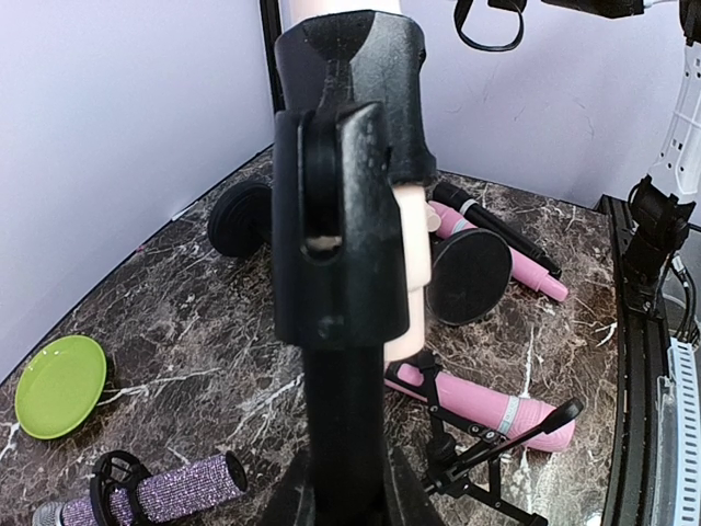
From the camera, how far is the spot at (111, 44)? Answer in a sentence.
The depth of the spot at (111, 44) is 42.3 cm.
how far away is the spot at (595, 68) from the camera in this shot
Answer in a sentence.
The camera sees the spot at (595, 68) at a depth of 47.6 cm.
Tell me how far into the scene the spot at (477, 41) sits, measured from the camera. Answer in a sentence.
The camera is separated from the spot at (477, 41) by 55.4 cm.
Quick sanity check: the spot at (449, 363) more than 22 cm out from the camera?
yes
